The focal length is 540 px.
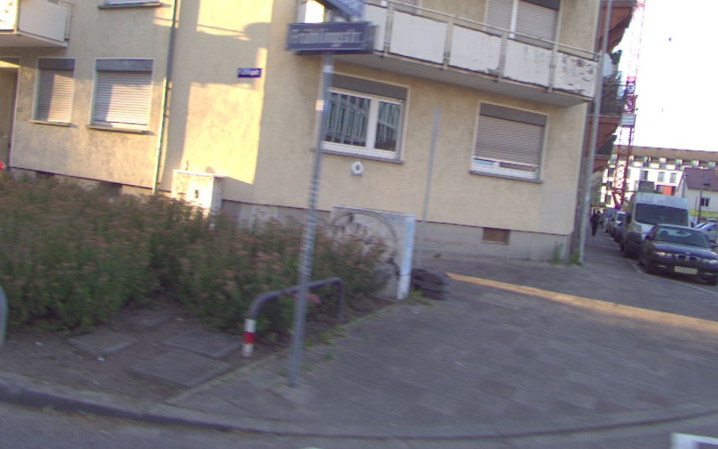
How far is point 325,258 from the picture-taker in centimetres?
600

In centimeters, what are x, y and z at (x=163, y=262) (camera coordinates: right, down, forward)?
(-208, 38, 589)

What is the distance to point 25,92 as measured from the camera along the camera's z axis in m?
14.6

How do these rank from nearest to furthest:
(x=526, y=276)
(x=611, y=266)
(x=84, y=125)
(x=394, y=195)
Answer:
1. (x=526, y=276)
2. (x=394, y=195)
3. (x=84, y=125)
4. (x=611, y=266)

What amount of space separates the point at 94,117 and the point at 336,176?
21.3 ft

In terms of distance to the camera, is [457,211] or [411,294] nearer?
[411,294]

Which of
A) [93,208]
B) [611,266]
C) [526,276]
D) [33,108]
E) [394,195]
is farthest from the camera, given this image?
[611,266]

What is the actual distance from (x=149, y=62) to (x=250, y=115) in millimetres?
3234

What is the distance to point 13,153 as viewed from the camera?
1477cm

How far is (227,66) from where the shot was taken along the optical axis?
11.4 metres

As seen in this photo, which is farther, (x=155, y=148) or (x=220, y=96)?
(x=155, y=148)

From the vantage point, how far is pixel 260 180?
439 inches

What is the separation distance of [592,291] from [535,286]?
4.07 feet

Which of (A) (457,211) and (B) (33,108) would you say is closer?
(A) (457,211)

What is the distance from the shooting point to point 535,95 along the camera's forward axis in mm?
12453

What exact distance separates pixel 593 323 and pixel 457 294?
189cm

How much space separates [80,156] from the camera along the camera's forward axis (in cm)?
1361

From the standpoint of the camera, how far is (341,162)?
38.4ft

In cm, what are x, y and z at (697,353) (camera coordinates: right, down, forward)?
(404, 147, 646)

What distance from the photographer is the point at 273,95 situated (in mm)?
11031

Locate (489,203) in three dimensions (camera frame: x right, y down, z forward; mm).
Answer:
(3161, -486, 13029)

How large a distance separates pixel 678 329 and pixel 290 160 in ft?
24.6

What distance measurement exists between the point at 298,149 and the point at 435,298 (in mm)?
5101
